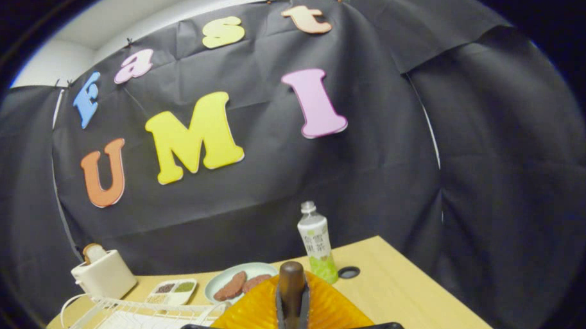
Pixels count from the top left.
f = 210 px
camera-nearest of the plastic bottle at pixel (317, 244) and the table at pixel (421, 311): The table
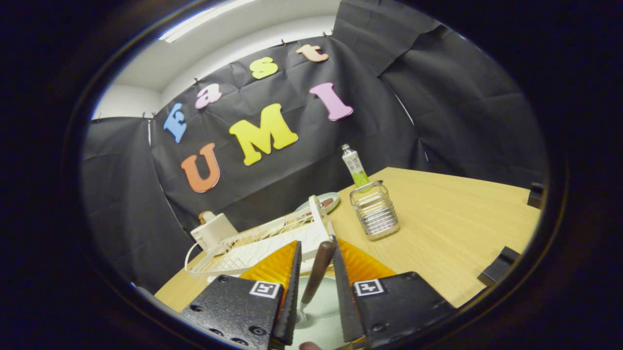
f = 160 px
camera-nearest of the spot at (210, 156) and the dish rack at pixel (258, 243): The dish rack at pixel (258, 243)
